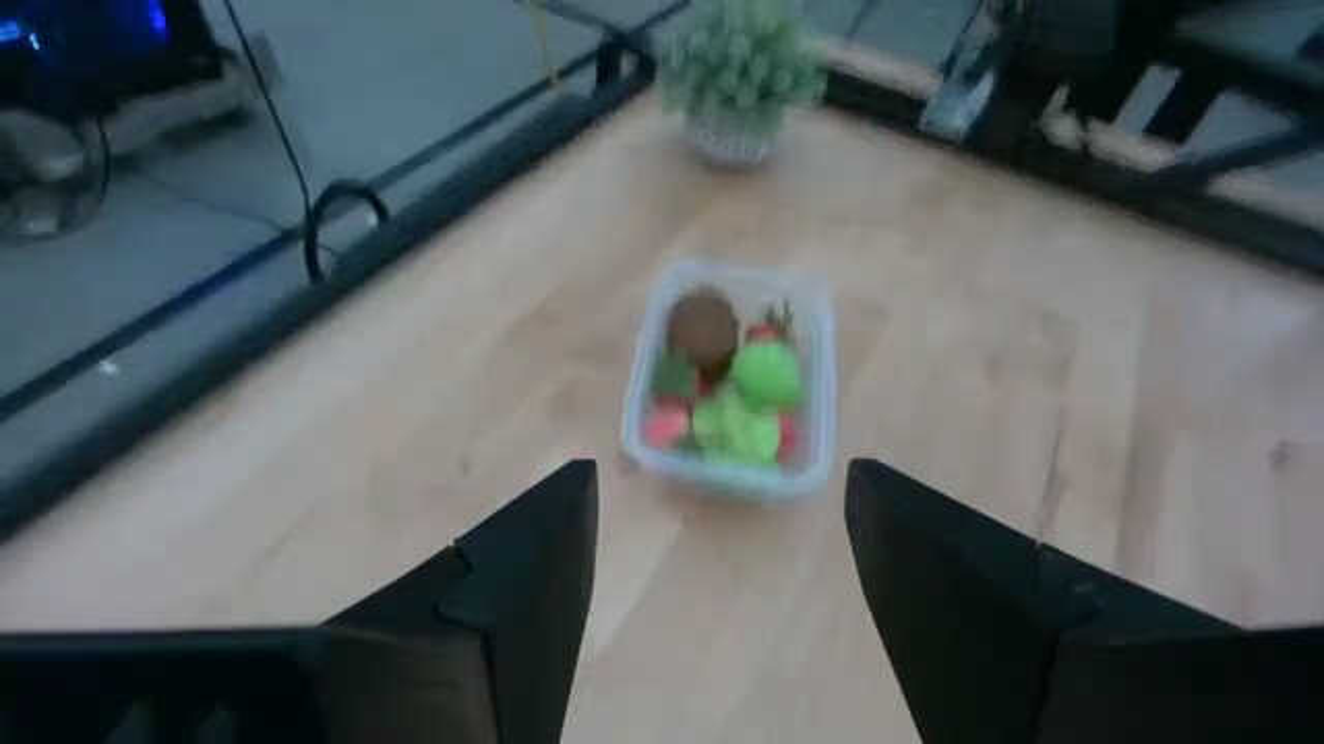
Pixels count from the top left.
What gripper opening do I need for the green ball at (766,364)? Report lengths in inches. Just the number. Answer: 1.7
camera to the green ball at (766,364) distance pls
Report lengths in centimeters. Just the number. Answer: 42.4
